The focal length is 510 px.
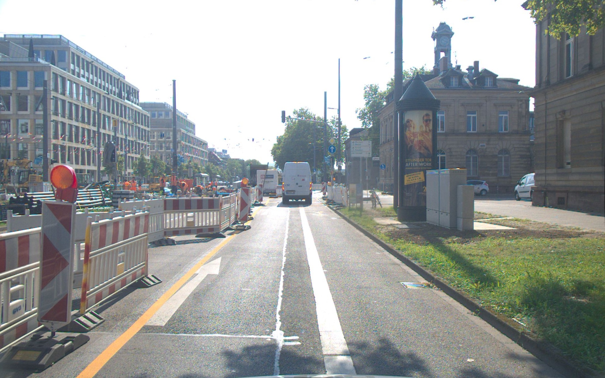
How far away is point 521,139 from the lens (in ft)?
174

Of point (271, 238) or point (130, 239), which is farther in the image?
point (271, 238)

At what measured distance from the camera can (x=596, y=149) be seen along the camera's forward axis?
20.5 metres

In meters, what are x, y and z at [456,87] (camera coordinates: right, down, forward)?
(15.40, -9.73, 52.59)

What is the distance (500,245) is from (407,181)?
8565 mm

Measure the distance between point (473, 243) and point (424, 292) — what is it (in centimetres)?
428

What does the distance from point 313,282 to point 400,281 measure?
1.40m

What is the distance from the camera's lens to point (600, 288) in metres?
6.45

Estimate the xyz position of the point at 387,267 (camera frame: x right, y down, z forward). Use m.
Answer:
(1.48, 1.43, 9.37)

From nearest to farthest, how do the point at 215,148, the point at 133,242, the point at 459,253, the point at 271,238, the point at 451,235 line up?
the point at 133,242 → the point at 459,253 → the point at 451,235 → the point at 271,238 → the point at 215,148

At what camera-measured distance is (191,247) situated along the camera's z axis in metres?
11.5

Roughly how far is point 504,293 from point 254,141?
4715 centimetres

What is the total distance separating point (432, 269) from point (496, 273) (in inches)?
48.8

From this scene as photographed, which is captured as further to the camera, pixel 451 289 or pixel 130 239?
pixel 451 289

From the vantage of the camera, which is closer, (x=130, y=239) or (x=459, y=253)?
(x=130, y=239)

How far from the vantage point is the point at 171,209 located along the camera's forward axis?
12.7 meters

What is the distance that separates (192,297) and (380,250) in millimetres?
5827

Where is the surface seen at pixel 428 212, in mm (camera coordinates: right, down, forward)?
(4015, 854, 16908)

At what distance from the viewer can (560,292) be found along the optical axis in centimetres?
595

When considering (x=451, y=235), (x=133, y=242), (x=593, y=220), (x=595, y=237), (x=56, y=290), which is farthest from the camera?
(x=593, y=220)

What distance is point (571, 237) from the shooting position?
1144 centimetres

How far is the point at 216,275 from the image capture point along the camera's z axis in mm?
8232

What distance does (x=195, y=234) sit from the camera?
46.0ft
